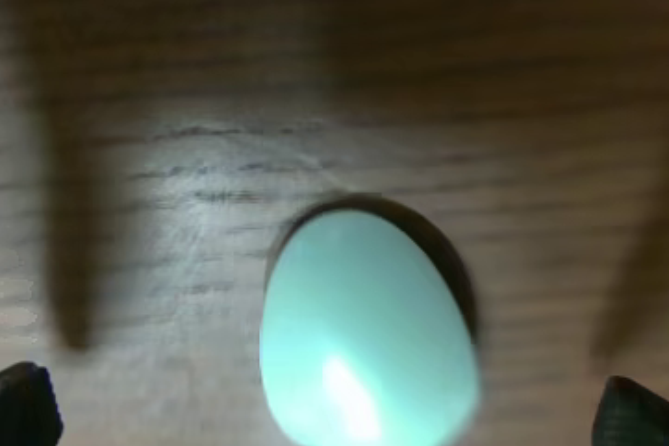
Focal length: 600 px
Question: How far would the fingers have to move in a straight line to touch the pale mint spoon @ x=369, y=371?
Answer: I'd put it at 1.2 cm.

